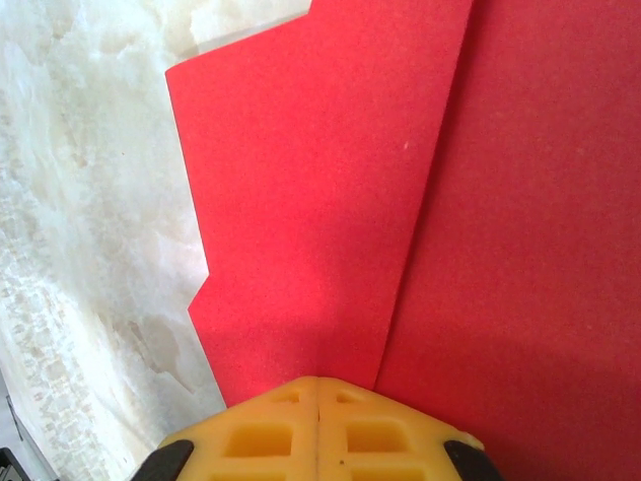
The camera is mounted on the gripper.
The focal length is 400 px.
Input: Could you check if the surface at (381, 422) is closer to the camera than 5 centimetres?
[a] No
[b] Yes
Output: [a]
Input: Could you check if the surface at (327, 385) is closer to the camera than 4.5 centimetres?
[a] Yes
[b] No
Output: [b]
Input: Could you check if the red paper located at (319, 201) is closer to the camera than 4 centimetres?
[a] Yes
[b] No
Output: [b]
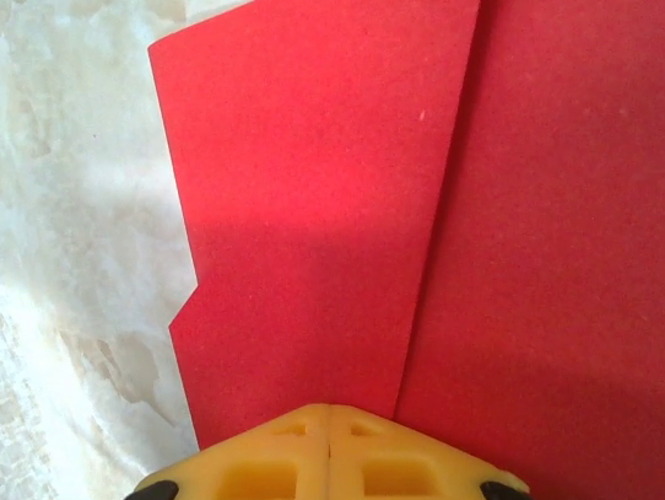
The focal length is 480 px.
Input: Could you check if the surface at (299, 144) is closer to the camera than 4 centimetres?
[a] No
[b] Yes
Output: [a]
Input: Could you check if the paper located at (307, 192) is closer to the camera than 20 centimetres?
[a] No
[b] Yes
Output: [b]
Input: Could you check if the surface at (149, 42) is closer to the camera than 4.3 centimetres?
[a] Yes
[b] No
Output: [b]
